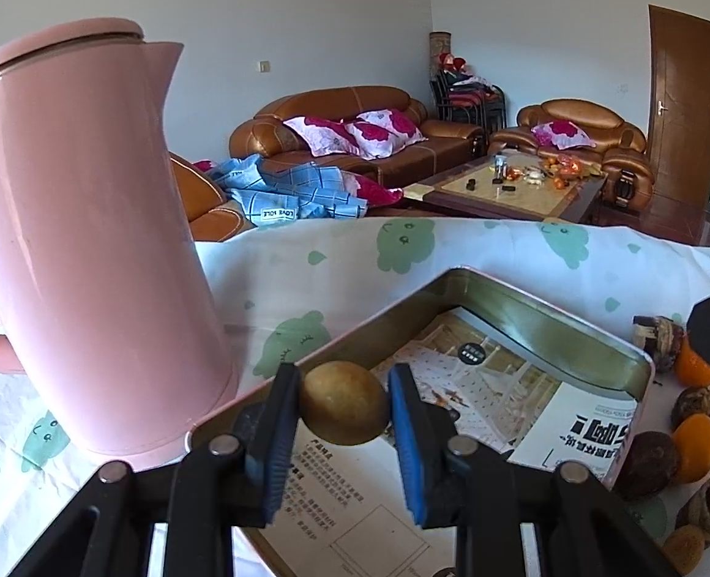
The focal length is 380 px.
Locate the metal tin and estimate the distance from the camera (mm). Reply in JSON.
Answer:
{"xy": [560, 317], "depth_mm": 200}

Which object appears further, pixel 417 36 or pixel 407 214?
pixel 417 36

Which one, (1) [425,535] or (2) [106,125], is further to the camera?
(1) [425,535]

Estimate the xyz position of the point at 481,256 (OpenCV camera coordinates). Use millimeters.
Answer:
(97, -25, 276)

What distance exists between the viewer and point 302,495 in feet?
0.533

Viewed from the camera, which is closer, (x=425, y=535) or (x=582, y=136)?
(x=425, y=535)

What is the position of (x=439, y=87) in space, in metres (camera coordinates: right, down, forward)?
(0.921, -2.140, 3.522)

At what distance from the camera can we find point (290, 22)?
7.748ft

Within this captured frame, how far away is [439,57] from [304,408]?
4.401 metres

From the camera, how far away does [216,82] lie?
2.145 m

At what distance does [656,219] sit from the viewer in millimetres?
2480

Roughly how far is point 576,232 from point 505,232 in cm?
6.4

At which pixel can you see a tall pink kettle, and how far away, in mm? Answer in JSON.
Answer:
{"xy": [73, 253], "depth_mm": 127}

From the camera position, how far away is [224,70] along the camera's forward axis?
2144 mm

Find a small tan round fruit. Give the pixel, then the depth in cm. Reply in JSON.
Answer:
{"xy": [344, 404], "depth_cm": 10.4}

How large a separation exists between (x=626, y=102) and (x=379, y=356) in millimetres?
4216

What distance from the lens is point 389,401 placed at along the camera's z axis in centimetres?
11.0

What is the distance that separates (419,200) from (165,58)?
1.440m

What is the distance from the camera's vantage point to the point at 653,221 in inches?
96.31

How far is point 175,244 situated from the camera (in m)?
0.180
